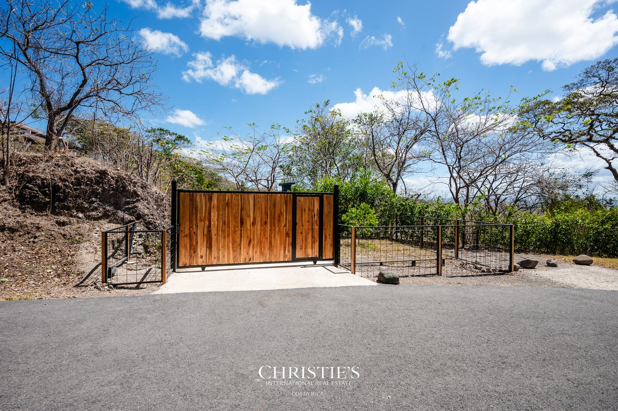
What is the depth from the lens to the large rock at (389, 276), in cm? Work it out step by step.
Edges: (377, 276), (399, 278)
True size across the view ≈ 39.1 cm
Apparent size = √((399 − 377)² + (278 − 276)²) = 22 px
Focal length ≈ 290 px
Depth = focal length × true size / apparent size = 290 × 39.1 / 22 = 515.4 cm
